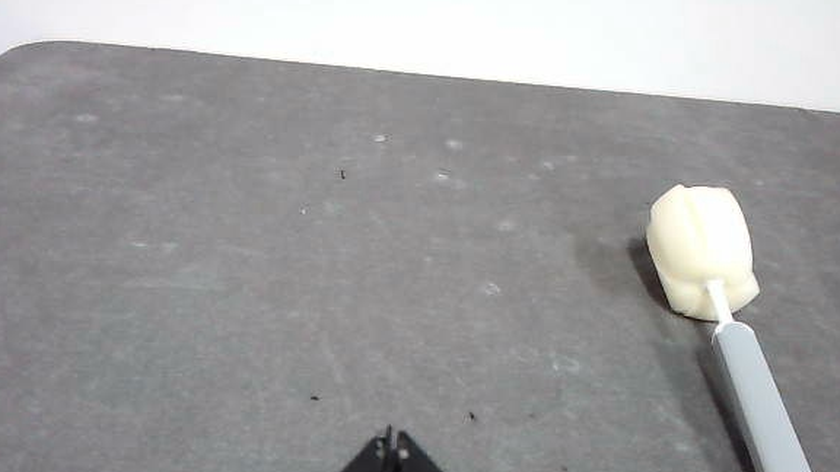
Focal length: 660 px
Question: The cup brush seen at column 753, row 379 sideways from the fingers: how far, in centimeters? Answer in JSON. Use signs: + is left.
Answer: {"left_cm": -16.9}

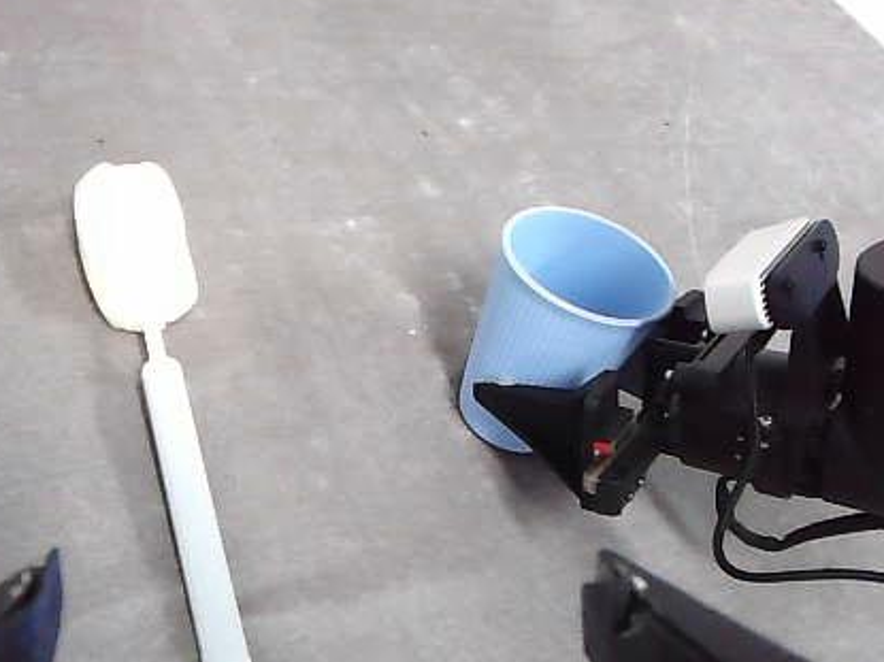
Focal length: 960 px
Question: The brush sideways from the fingers: how far, in centimeters? Answer in JSON. Use signs: + is left.
Answer: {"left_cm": 6.6}

